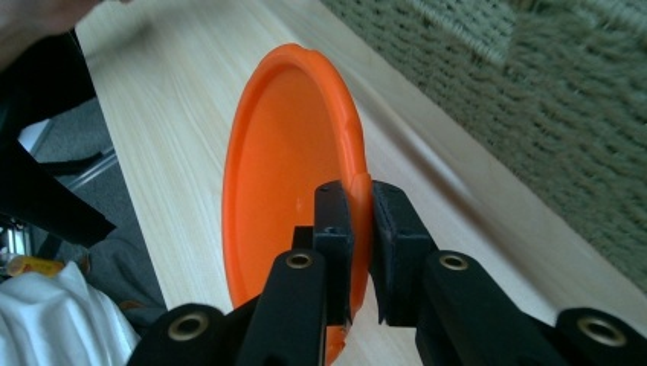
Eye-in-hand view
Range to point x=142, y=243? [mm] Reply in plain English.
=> The range from the camera to point x=142, y=243 is 382 mm.
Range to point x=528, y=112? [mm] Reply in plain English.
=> The range from the camera to point x=528, y=112 is 169 mm.
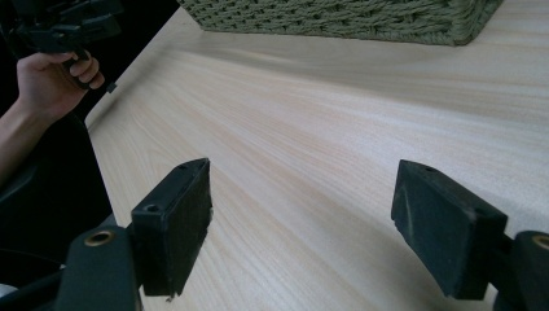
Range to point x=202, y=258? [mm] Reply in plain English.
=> The range from the camera to point x=202, y=258 is 190 mm.
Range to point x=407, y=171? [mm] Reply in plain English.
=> The range from the camera to point x=407, y=171 is 91 mm.
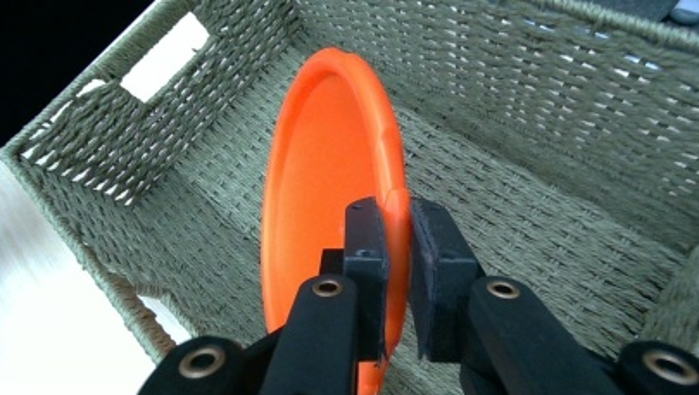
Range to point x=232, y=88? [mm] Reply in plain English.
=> The range from the camera to point x=232, y=88 is 367 mm.
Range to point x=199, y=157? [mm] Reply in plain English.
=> The range from the camera to point x=199, y=157 is 363 mm.
